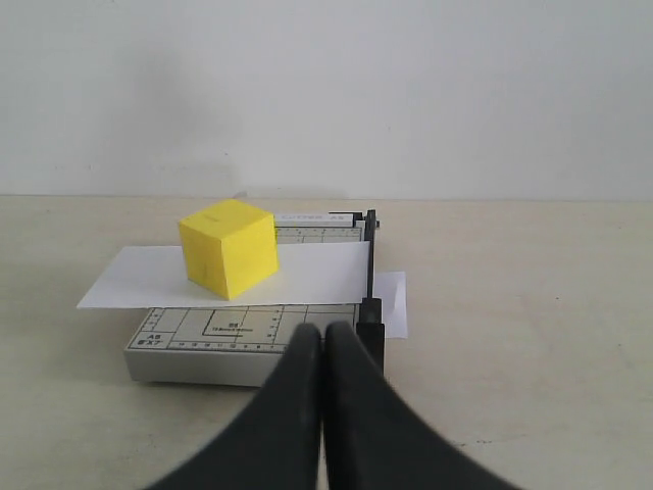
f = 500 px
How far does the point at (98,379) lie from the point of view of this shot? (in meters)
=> 0.409 m from the camera.
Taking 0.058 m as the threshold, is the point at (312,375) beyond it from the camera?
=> yes
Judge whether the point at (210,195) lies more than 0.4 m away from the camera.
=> yes
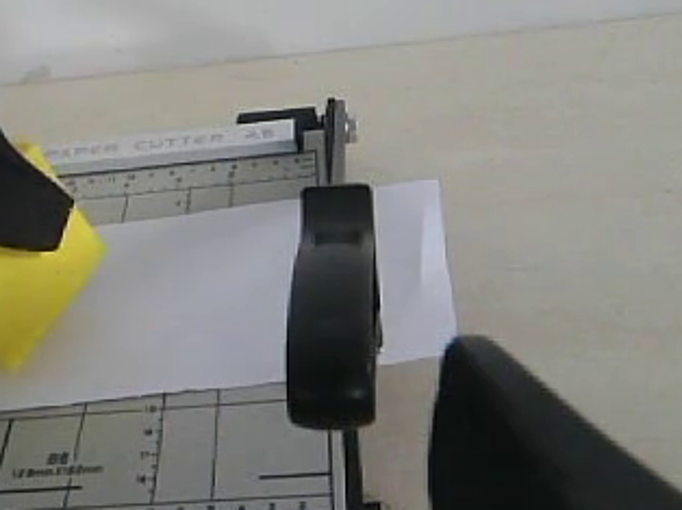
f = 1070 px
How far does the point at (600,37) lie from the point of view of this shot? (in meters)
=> 0.626 m from the camera.
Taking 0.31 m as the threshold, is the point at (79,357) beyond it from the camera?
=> yes
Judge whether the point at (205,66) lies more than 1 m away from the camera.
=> no
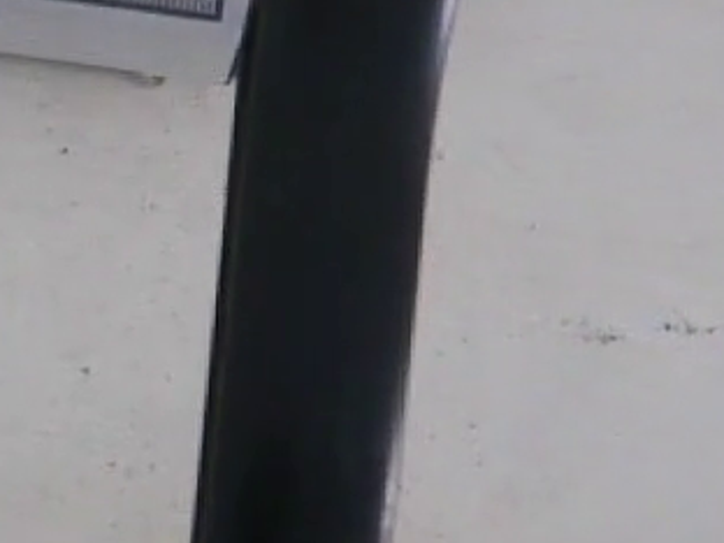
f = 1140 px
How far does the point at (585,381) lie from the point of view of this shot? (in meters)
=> 0.204 m from the camera.
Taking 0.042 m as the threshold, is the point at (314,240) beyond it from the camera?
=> yes
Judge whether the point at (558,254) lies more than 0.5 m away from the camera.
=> no
